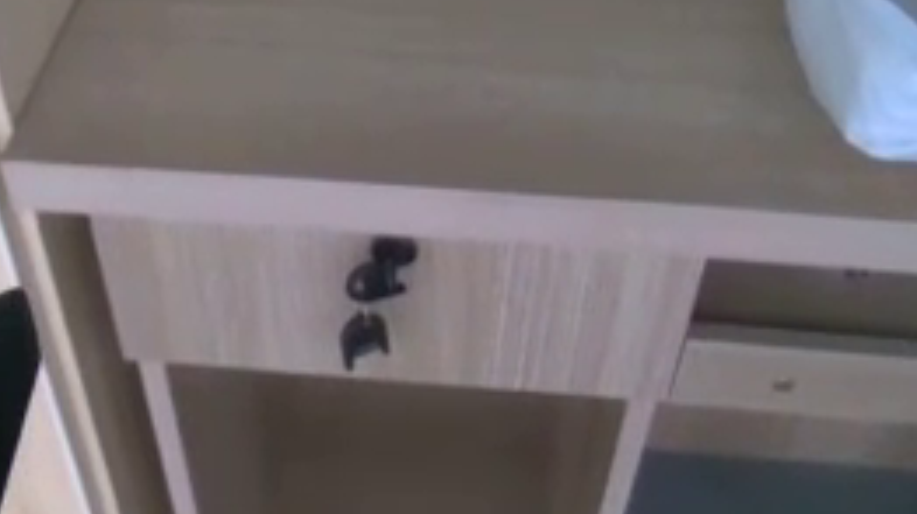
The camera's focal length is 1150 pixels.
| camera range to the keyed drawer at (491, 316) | 56.0 cm. |
